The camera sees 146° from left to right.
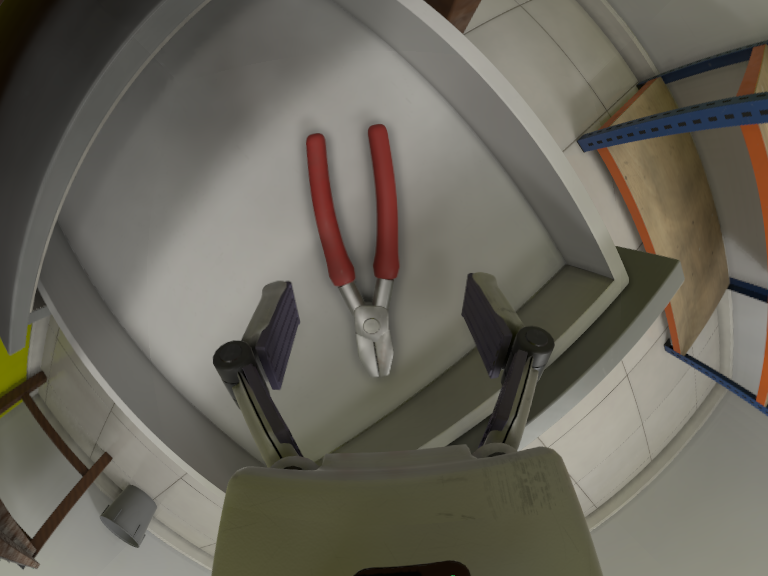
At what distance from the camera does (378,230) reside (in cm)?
18.9

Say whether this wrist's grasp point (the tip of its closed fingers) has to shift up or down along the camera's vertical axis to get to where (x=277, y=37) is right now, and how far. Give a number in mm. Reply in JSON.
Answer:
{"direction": "up", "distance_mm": 196}

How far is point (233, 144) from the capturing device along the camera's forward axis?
18.1 centimetres

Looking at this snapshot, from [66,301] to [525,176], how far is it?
0.382 meters

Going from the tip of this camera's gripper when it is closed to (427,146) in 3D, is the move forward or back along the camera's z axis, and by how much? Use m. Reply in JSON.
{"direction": "forward", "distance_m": 0.052}

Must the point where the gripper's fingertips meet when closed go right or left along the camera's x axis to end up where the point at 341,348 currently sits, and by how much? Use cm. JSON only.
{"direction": "left", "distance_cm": 3.0}

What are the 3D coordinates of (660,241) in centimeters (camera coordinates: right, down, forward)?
(80.0, -13.5, 60.8)

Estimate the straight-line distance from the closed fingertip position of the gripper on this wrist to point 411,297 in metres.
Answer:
0.079

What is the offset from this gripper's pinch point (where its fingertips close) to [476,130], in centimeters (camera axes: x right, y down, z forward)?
(6.5, -11.6, 4.5)

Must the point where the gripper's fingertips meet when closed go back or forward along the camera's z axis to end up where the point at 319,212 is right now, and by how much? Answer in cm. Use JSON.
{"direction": "forward", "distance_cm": 4.7}

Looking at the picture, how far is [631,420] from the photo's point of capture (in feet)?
2.919

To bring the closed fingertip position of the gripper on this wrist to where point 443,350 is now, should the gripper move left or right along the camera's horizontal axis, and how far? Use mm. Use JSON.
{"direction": "right", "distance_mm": 47}

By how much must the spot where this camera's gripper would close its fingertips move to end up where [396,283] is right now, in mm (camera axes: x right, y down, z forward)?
(10, -11, 74)

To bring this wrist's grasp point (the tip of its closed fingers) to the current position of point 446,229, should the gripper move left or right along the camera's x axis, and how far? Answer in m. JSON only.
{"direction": "right", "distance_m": 0.044}

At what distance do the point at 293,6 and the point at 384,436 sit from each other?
34.6 centimetres

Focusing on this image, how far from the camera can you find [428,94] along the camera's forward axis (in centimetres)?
17.9

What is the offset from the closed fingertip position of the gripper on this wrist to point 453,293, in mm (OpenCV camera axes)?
(51, -4, 77)

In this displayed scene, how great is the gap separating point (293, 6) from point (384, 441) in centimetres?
34.6

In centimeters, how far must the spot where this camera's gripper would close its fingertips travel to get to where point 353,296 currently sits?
6.5

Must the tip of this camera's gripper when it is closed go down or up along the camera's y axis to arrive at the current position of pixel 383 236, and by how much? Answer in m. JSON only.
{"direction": "up", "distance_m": 0.040}
